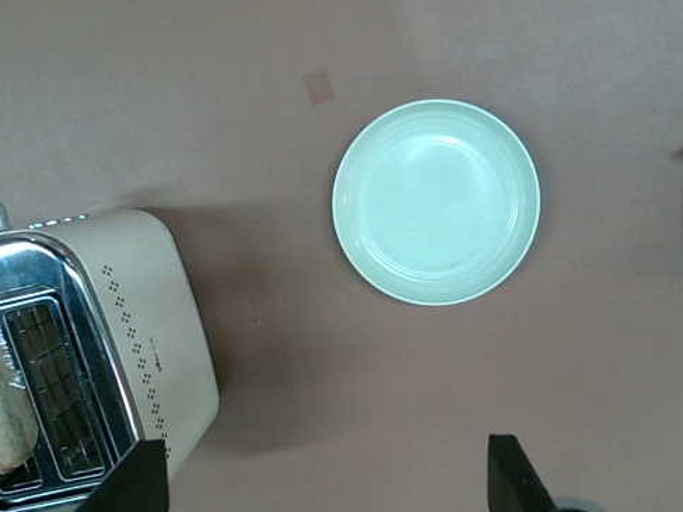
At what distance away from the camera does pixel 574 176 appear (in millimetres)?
523

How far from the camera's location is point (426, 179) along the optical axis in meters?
0.529

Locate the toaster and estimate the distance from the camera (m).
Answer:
(143,322), 0.458 m

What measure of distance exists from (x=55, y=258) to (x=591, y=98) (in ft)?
1.589

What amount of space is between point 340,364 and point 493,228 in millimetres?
214

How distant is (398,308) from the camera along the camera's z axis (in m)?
0.565

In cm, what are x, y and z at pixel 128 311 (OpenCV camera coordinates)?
(-17.0, 4.4, 44.0)

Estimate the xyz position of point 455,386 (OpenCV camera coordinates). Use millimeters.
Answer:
(122, 139, 575)

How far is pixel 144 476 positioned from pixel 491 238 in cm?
44.7

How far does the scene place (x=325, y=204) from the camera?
0.552 m

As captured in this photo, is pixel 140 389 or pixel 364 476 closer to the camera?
pixel 140 389

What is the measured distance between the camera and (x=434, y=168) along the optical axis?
1.728ft

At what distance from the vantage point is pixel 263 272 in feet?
1.875

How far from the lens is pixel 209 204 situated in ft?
1.849

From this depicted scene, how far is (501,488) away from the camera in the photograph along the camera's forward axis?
13.1 cm

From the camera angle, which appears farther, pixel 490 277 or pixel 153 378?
pixel 490 277

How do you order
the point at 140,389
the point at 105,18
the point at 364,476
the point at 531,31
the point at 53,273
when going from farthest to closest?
the point at 364,476, the point at 105,18, the point at 531,31, the point at 140,389, the point at 53,273

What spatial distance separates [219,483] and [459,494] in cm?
27.0
